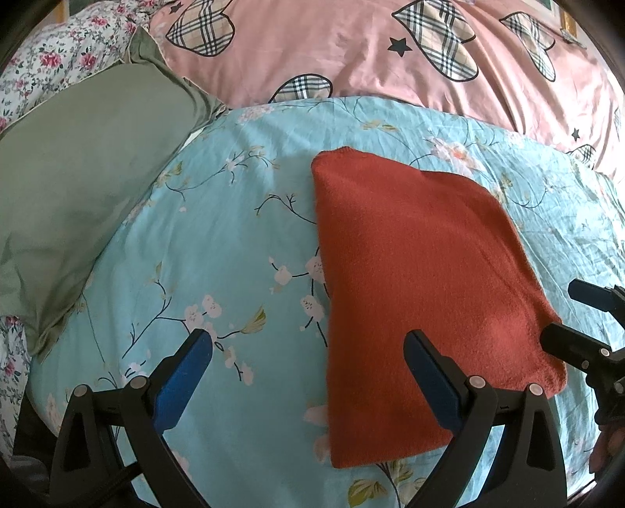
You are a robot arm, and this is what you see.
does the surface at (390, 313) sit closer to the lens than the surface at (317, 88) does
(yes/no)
yes
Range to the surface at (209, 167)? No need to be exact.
14 inches
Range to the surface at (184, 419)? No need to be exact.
6 inches
